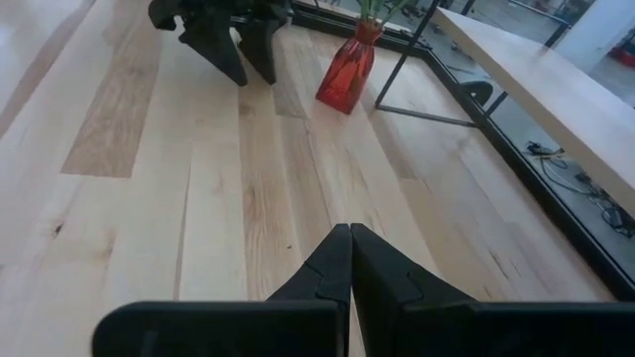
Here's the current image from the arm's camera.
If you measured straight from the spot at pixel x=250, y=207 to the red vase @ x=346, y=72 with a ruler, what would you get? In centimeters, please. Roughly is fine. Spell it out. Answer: twenty-three centimetres
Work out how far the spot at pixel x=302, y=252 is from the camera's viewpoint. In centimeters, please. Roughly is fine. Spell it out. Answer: twenty-six centimetres
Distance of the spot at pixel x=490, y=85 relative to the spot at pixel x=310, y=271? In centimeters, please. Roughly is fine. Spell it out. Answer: sixty-four centimetres
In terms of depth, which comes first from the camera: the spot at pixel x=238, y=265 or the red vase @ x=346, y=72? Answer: the spot at pixel x=238, y=265
